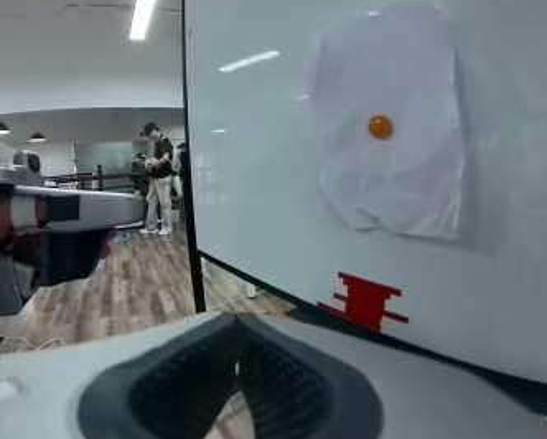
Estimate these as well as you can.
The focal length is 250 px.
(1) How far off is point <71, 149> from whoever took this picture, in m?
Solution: Looks like 3.84 m.
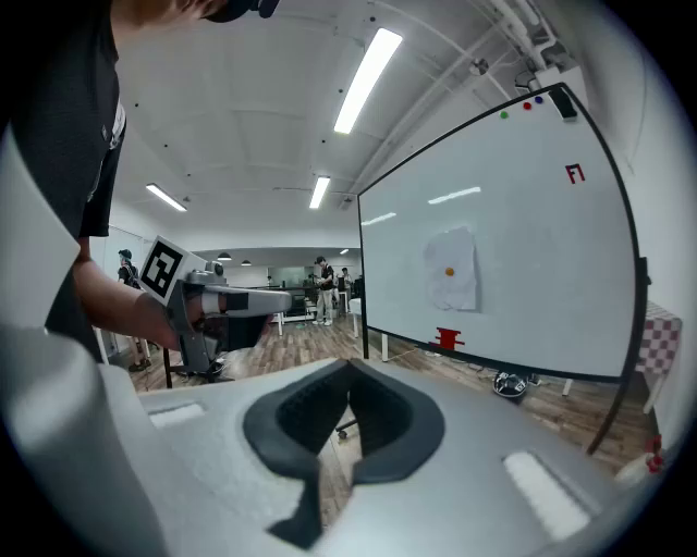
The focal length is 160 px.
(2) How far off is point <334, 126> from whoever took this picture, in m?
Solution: Looks like 1.45 m.
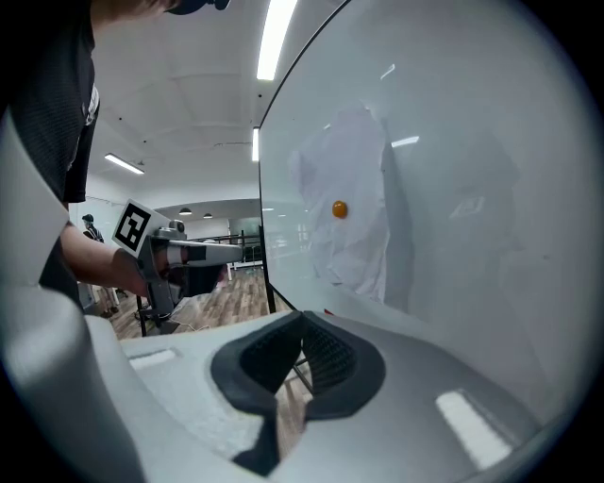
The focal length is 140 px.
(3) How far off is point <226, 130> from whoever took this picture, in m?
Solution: Looks like 2.73 m.
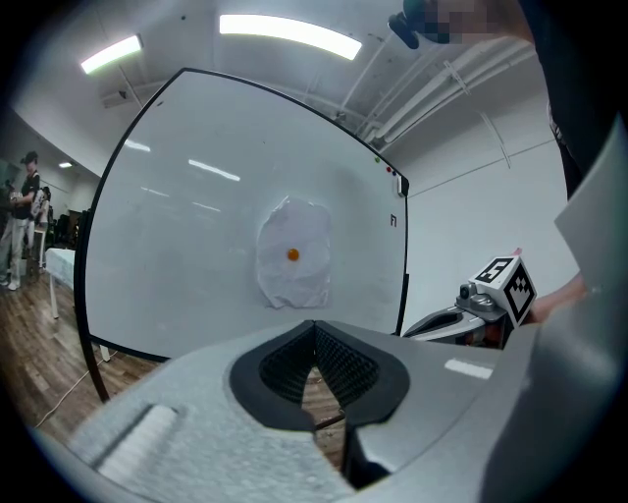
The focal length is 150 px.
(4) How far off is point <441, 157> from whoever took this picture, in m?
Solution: Looks like 1.21 m.
